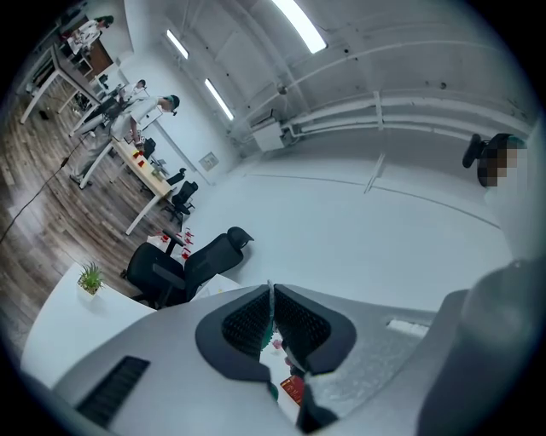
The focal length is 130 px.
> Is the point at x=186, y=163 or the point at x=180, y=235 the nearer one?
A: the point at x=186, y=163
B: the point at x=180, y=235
B
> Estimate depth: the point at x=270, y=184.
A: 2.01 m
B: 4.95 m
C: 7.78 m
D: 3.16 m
A
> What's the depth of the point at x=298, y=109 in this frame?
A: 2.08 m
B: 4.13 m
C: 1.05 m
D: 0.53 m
A
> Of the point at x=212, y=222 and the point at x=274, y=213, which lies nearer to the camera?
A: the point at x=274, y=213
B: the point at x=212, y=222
A
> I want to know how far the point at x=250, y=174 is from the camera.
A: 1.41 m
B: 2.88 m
B
